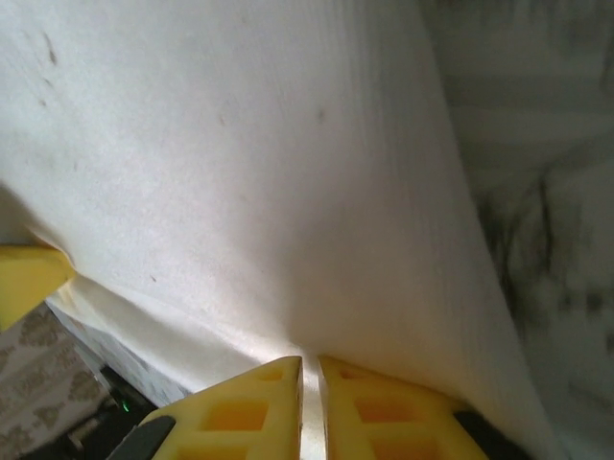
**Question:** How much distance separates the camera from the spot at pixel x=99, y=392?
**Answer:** 70.3cm

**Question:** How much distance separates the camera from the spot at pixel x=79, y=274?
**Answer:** 23.1cm

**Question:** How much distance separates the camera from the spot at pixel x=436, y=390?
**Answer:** 7.0cm

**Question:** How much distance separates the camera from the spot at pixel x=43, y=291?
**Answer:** 19.4cm

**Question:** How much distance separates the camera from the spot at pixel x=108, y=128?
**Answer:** 11.3cm

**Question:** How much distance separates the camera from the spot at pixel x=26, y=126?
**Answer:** 14.6cm

